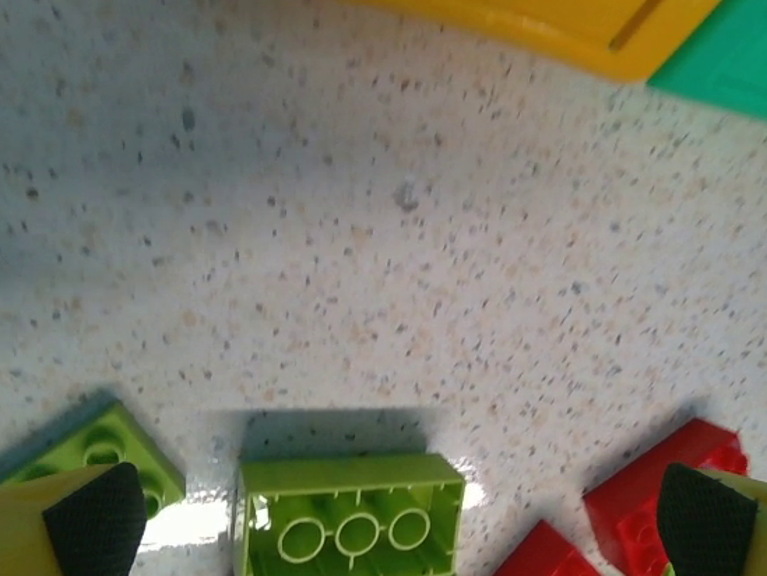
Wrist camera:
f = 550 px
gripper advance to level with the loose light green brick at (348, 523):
4.3 centimetres
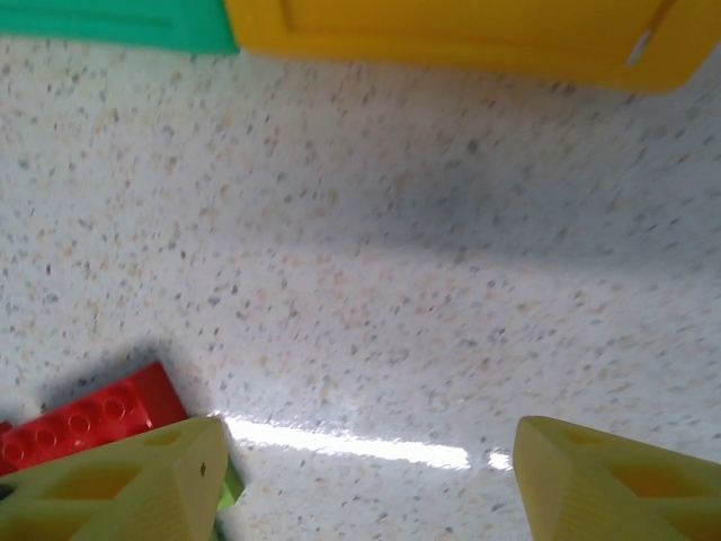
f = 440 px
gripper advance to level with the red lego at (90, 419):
5.3 centimetres
